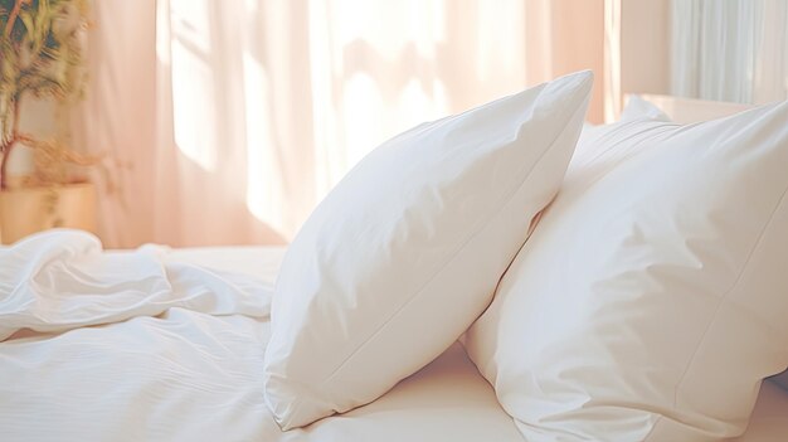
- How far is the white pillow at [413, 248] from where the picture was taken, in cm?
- Estimated at 195.4 cm.
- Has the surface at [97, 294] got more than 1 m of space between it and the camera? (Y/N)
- Y.
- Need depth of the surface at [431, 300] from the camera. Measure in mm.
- Estimated at 1958 mm.
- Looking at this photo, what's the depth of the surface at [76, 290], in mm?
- Its depth is about 2385 mm.
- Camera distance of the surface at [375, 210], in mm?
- That's 2007 mm.
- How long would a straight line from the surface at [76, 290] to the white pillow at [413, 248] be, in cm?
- About 65.4 cm, straight-line.
